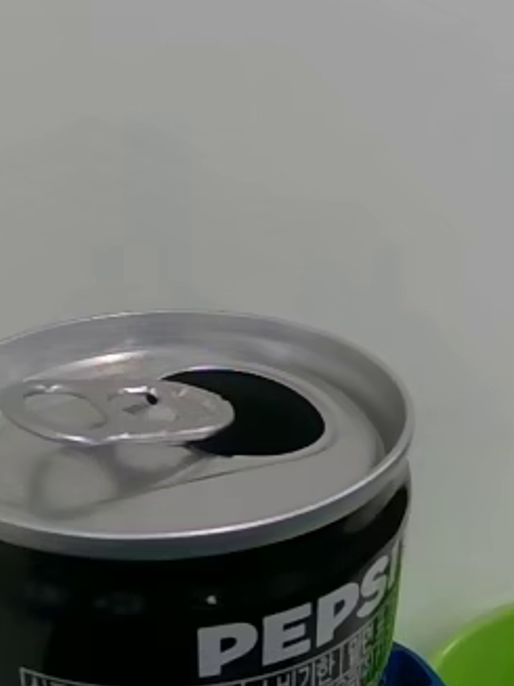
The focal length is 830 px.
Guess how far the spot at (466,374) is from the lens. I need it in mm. About 299 mm.
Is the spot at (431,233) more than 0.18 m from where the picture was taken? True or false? True.
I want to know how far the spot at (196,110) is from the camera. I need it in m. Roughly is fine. About 0.22 m.
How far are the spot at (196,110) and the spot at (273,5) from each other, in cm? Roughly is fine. About 4 cm.
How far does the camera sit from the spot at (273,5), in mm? About 227 mm.
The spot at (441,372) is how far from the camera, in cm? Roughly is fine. About 29 cm.
